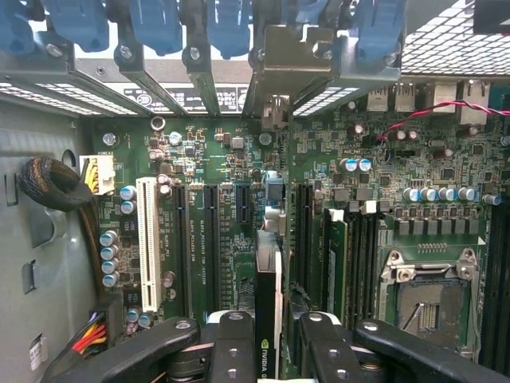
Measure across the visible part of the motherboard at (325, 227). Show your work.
Actual span ≈ 27.5 cm
Edge pixels: (99, 212), (489, 238)
Span in the image = √((489 − 99)² + (238 − 212)²) = 391 px
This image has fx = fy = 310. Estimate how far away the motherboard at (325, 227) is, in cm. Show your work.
Depth = focal length × actual span / span in the image = 310 × 27.5 / 391 = 21.8 cm
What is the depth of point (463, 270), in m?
0.224
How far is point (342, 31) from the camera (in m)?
0.096
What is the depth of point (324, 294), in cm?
21.8
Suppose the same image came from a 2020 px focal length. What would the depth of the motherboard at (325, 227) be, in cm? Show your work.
Depth = focal length × actual span / span in the image = 2020 × 27.5 / 391 = 142.1 cm
